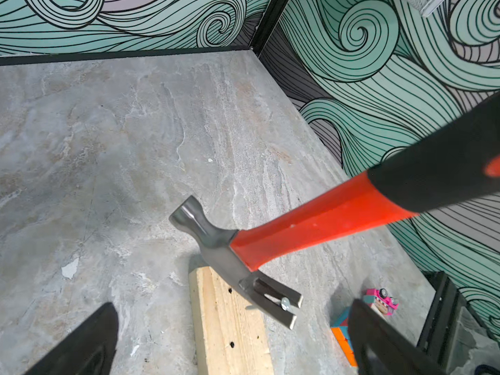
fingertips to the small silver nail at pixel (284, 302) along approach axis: 4.6cm
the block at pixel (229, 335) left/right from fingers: 0.4cm left
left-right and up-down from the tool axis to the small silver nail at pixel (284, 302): 3.6cm right / 5.9cm down
